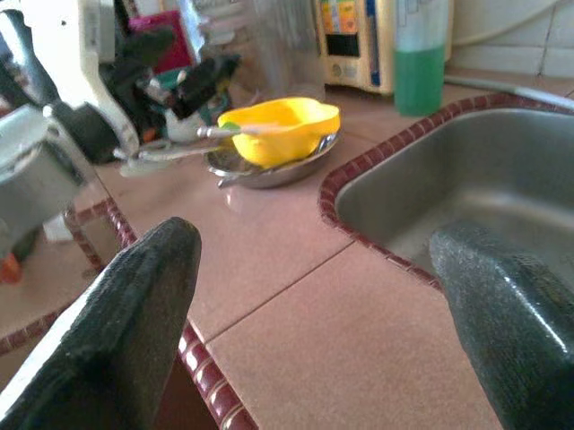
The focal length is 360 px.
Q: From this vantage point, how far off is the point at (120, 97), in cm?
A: approximately 25.8 centimeters
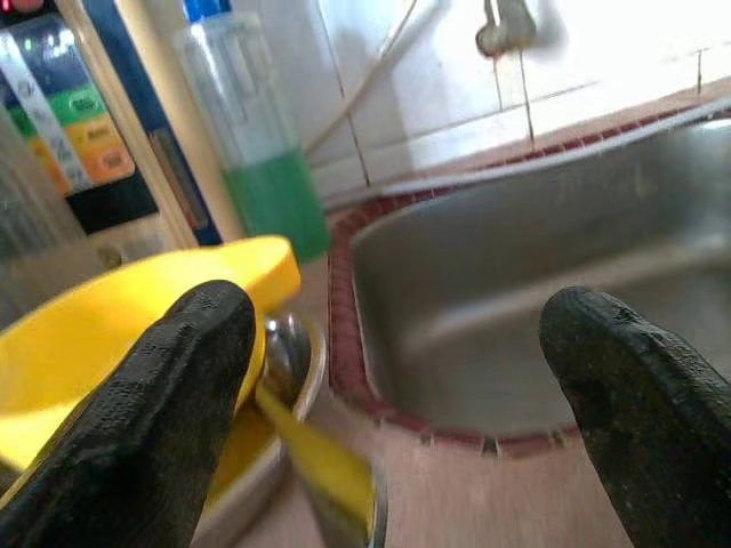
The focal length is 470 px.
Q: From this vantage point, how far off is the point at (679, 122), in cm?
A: approximately 41.9 centimeters
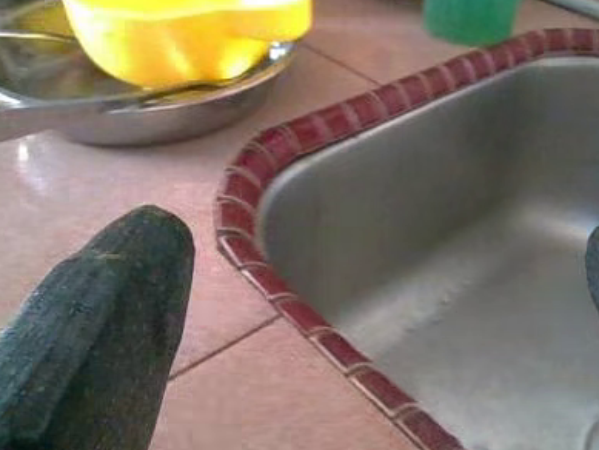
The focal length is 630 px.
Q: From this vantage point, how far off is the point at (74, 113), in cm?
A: approximately 24.4 centimeters
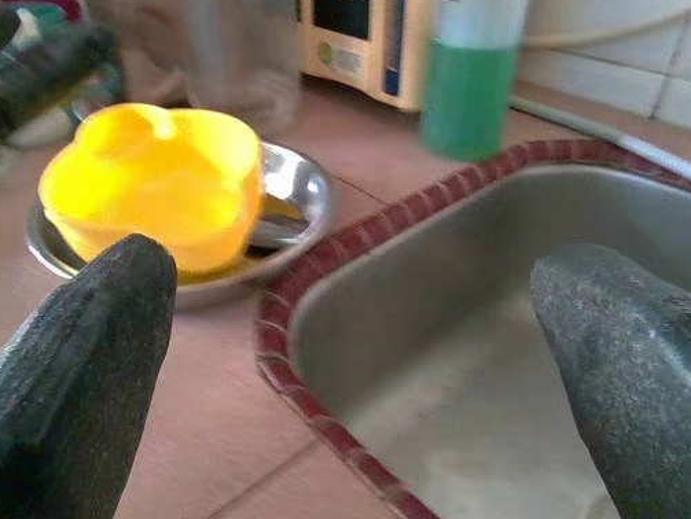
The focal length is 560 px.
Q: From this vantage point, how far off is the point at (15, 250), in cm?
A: approximately 30.8 centimeters
